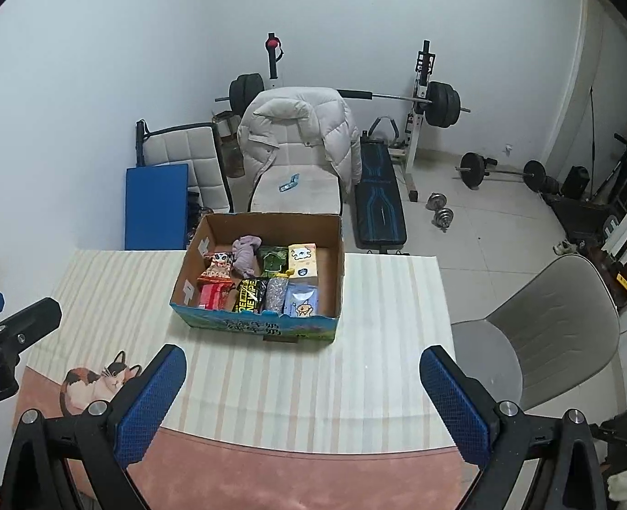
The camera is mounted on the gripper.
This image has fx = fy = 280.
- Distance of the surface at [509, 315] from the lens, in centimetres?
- about 77.9 centimetres
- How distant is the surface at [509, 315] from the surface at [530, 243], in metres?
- about 1.272 metres
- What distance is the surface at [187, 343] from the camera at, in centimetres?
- about 54.9 centimetres
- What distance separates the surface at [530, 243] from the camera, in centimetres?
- about 161.1 centimetres
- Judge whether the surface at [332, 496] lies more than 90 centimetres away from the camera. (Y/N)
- N
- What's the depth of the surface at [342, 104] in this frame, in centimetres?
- about 119.7 centimetres
